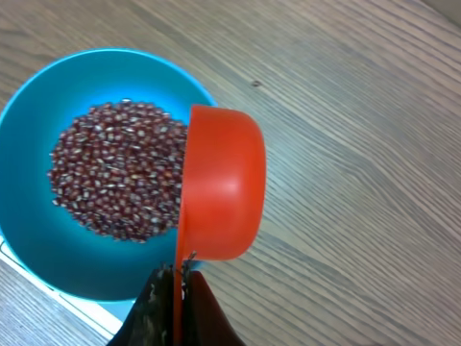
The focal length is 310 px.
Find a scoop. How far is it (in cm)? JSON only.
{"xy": [224, 163], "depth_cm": 10.2}
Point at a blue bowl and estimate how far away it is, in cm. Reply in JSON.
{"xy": [94, 267], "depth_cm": 23.5}
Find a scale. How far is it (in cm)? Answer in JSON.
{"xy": [105, 316], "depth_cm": 28.8}
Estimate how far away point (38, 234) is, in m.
0.23
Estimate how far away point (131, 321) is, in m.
0.06
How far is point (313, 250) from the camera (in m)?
0.29
